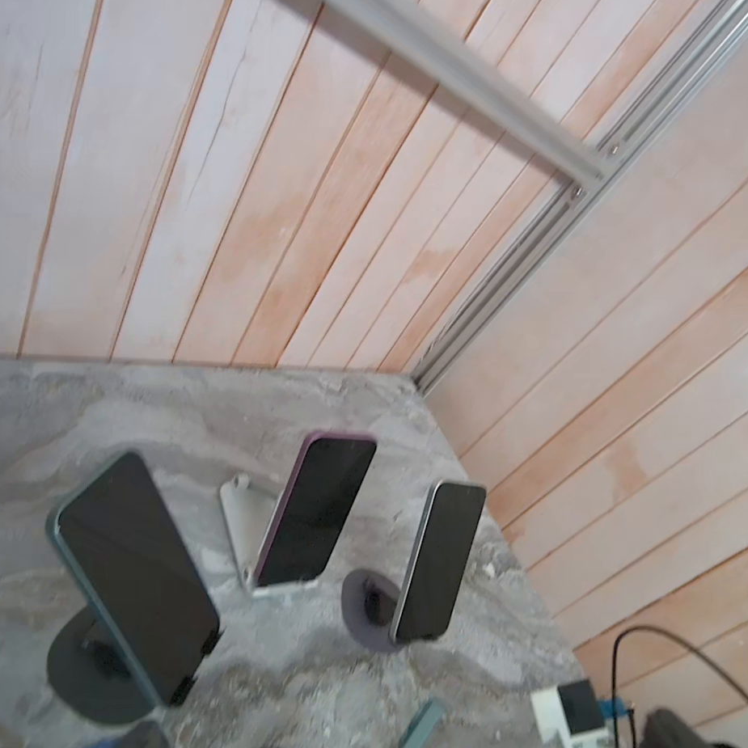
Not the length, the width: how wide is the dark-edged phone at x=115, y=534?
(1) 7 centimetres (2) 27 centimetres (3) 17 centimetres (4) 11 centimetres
1

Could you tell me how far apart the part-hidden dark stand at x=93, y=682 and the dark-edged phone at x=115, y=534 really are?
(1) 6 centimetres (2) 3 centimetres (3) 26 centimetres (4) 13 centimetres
4

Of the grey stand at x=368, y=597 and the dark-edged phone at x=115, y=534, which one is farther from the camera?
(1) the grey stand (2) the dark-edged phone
1

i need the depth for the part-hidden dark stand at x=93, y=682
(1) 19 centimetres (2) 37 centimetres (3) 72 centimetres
2

